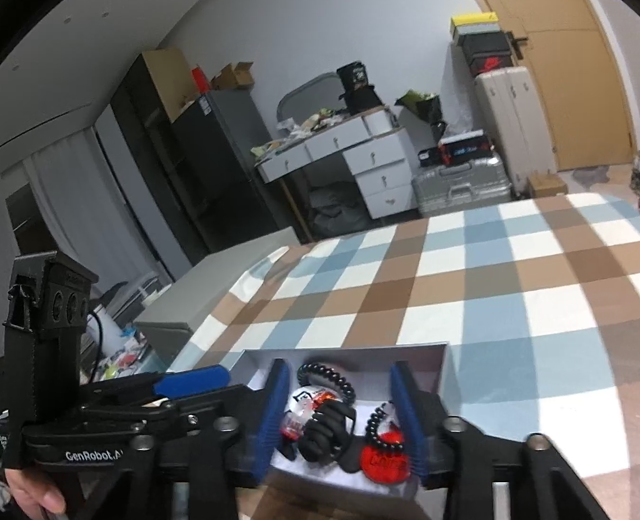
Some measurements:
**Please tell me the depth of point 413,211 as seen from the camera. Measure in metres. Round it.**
I'd estimate 1.68 metres.

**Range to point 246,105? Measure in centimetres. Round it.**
Close to 205 centimetres.

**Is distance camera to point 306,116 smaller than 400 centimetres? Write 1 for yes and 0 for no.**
1

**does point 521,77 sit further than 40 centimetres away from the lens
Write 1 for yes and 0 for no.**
1

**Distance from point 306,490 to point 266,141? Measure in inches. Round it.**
That's roughly 93 inches.

